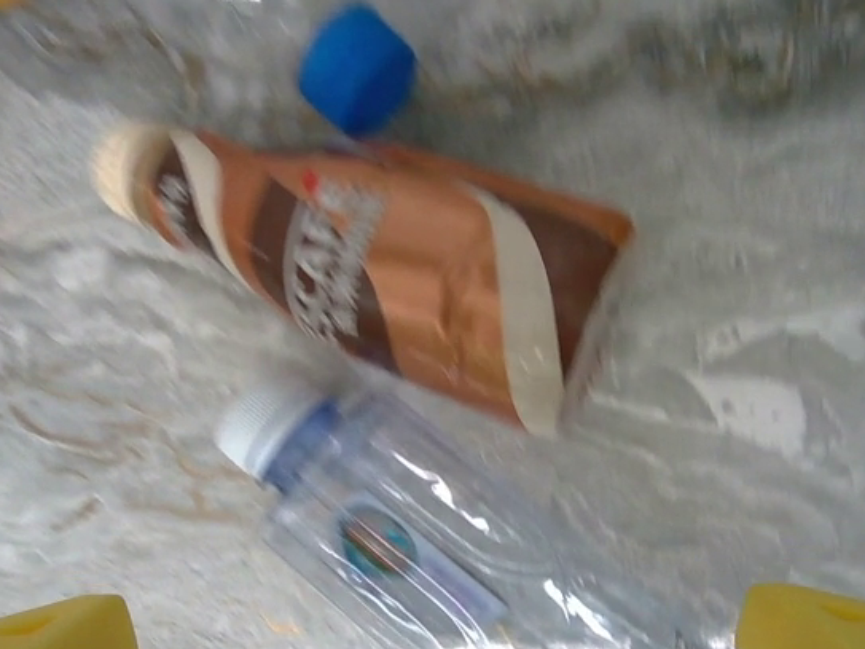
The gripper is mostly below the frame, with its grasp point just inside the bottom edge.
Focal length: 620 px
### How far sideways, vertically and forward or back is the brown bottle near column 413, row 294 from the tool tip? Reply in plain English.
The move is 0.4 cm to the left, 3.0 cm up and 6.5 cm forward.

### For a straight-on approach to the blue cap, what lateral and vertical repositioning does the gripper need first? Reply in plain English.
That's 2.0 cm to the left and 7.6 cm up.

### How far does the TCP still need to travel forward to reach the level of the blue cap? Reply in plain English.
Around 11.2 cm to go.

